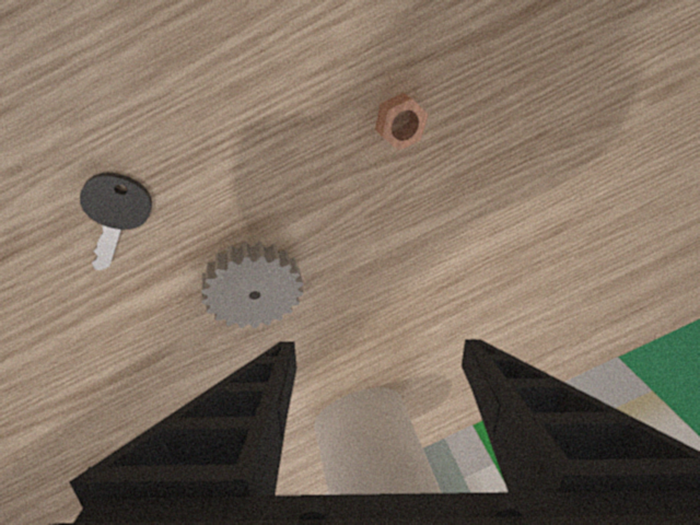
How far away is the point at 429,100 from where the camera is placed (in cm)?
13.0

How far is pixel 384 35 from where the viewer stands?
0.11 metres

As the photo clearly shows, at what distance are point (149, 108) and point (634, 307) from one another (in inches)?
15.04

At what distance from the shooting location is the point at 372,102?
124mm

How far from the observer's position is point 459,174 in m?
0.16

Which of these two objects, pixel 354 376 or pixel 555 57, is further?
pixel 354 376

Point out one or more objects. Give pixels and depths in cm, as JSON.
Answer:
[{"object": "nut", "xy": [411, 126], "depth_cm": 13.0}, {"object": "mug", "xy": [372, 446], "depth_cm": 22.7}, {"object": "gear", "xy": [247, 277], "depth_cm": 14.5}, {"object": "key", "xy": [114, 210], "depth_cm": 11.9}]

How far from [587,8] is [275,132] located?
0.402 ft

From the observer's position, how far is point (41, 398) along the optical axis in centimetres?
17.0

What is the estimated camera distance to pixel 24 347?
14.8 cm

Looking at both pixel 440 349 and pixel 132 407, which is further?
pixel 440 349

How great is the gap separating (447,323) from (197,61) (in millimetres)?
199

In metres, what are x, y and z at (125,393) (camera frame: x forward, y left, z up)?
(0.185, 0.122, -0.071)

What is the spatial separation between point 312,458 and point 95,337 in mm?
229

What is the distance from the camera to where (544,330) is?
281mm

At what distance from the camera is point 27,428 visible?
181mm

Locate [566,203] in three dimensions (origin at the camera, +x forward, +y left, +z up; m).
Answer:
(0.189, -0.120, 0.032)

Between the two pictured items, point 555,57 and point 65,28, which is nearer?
point 65,28
